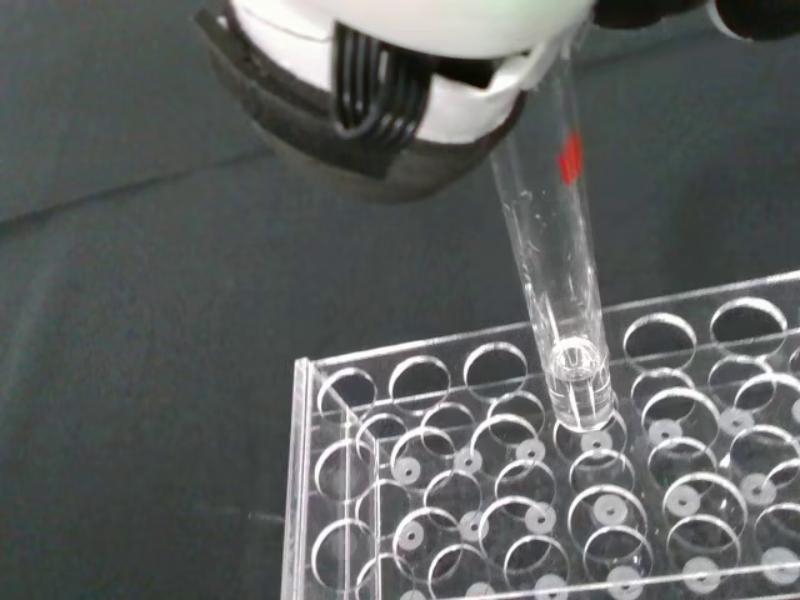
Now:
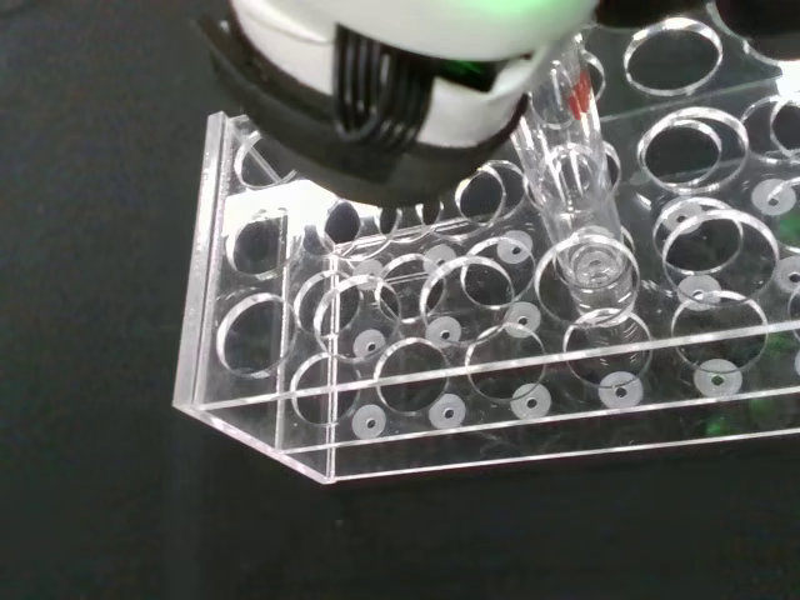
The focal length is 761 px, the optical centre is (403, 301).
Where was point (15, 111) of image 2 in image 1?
[78, 296]
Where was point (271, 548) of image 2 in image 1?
out of view
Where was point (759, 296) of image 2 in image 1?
[733, 509]
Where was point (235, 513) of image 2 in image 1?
out of view
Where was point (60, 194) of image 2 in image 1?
[123, 378]
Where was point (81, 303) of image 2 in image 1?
[145, 483]
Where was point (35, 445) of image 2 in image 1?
out of view
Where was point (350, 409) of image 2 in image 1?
[395, 596]
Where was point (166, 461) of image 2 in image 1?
out of view
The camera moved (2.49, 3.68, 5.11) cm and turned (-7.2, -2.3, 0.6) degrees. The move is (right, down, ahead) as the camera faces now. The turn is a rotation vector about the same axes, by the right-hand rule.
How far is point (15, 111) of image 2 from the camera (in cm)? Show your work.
Same point in image 1: (78, 296)
Lens distortion: small
Corrected for the turn = (78, 296) rotated by (7.2, 2.3, -0.6) degrees = (110, 204)
Shift in x = 110 - 15 = 95 px
Pixels from centre = 110 - 403 = -293 px
Depth = (focal length * move right - pixels from centre * move ahead) / shift = (761 * 2.49 - (-293) * 5.11) / 95 = (1894.89 - (-1497.23)) / 95 = 3392.12 / 95 = 35.7 cm
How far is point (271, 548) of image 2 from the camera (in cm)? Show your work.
Same point in image 1: out of view, so can't triangulate
Estimated depth: about 22.3 cm
